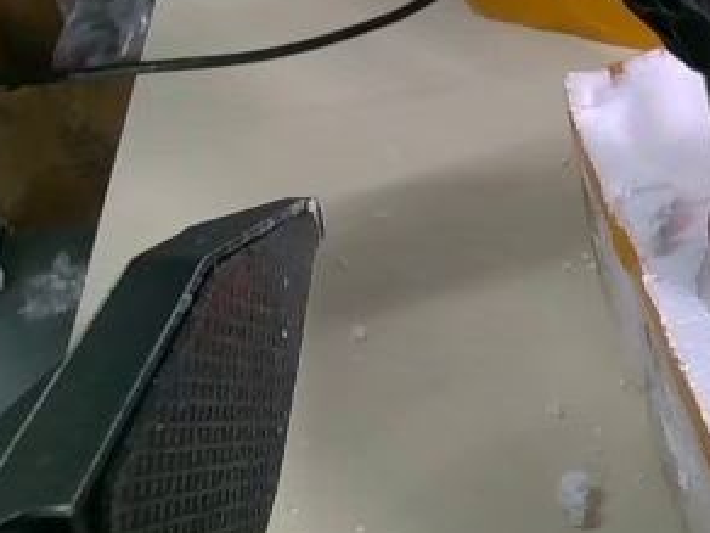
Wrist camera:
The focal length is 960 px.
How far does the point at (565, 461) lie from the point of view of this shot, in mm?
about 366 mm
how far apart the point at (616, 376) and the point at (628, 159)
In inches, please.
about 3.8 in
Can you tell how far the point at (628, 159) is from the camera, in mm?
about 343 mm
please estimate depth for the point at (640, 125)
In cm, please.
about 35.7 cm
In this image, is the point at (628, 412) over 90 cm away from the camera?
no
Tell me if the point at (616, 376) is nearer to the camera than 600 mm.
yes
